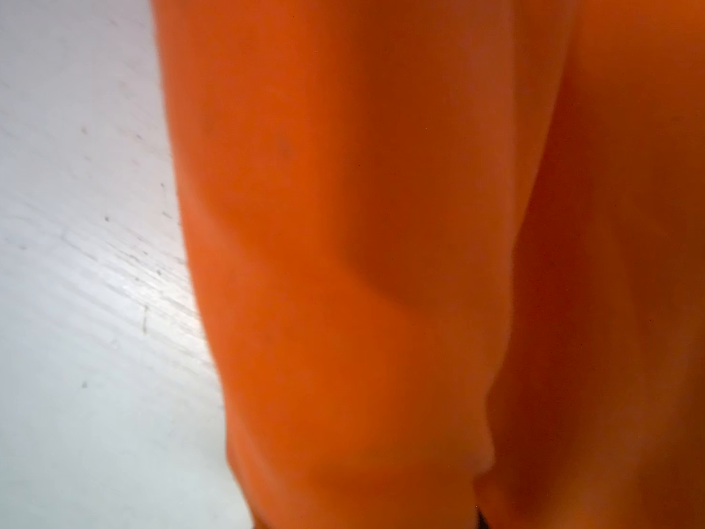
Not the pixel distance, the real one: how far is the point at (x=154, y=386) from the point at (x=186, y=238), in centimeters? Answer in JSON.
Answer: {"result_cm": 4.7}
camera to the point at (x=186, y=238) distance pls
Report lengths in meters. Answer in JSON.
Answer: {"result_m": 0.095}
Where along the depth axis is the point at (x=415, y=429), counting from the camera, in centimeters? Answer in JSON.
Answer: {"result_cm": 7.6}
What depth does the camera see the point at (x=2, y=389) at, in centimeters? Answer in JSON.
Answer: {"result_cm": 10.3}
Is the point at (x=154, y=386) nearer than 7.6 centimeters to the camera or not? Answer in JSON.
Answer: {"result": false}
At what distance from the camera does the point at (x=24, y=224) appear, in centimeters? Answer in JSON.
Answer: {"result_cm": 9.7}
